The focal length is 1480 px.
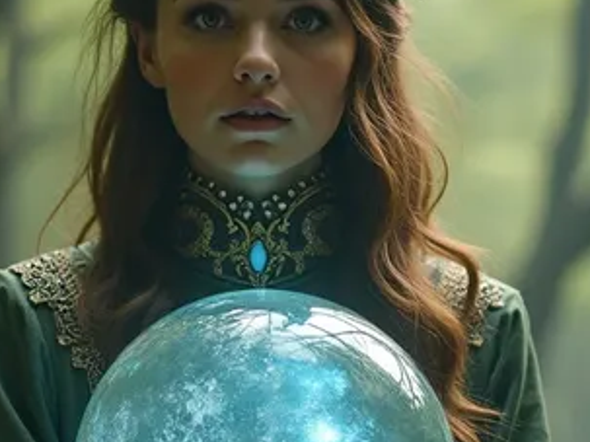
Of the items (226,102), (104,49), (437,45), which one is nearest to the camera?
(226,102)

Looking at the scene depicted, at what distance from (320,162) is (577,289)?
19342mm

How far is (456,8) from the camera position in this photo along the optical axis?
740 inches

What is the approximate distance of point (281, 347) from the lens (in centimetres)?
153

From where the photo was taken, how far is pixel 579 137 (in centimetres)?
1004

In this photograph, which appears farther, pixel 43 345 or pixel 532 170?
pixel 532 170

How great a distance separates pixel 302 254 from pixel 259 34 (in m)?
0.33

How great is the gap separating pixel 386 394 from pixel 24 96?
15914mm

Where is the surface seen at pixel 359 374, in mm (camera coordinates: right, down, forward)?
(67, 161, 1538)

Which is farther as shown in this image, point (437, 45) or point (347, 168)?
point (437, 45)

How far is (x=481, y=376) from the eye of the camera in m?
2.01

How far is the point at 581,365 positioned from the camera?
89.6ft

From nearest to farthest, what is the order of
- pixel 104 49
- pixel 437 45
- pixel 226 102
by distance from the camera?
pixel 226 102, pixel 104 49, pixel 437 45

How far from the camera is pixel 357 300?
203 cm

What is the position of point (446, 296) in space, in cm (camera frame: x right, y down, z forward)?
(21, 11, 205)

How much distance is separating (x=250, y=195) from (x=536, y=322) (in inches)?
323

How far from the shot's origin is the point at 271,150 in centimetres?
189

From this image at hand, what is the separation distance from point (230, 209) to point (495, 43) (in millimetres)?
17617

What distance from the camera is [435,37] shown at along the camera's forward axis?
18.2 m

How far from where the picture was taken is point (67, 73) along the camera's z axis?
61.0 feet

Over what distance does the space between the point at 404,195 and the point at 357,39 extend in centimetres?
23

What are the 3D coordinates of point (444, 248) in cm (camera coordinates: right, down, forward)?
(21, 4, 208)

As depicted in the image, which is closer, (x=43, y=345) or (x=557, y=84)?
(x=43, y=345)
